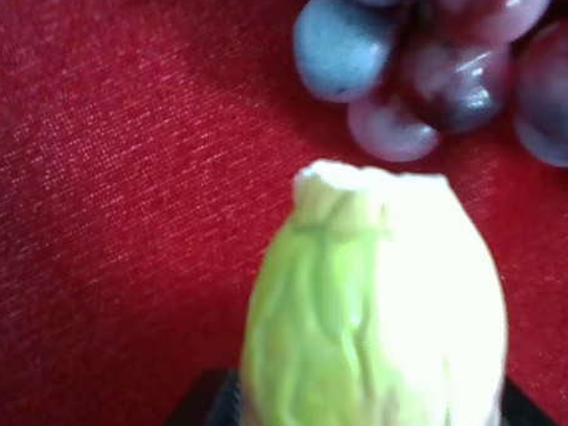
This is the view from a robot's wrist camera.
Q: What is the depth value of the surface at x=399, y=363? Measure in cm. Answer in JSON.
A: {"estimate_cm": 7.6}
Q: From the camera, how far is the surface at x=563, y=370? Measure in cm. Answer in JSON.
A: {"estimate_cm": 16.3}
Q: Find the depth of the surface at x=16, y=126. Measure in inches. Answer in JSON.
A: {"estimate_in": 5.5}
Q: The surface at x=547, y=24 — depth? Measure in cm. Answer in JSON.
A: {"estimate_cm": 11.3}
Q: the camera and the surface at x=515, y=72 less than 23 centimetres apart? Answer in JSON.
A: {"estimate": true}
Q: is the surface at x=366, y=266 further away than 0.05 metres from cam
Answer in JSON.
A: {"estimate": true}
